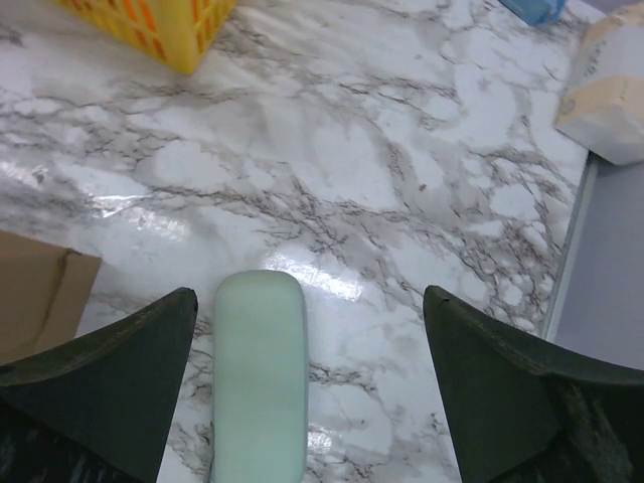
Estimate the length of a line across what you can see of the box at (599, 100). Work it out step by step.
Actual span ≈ 14.6 cm
Edge pixels: (599, 21), (599, 155)
Span in pixels = 155 − 21 = 134 px
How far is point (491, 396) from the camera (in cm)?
9.4
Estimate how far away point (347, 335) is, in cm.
36.8
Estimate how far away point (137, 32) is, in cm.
30.7
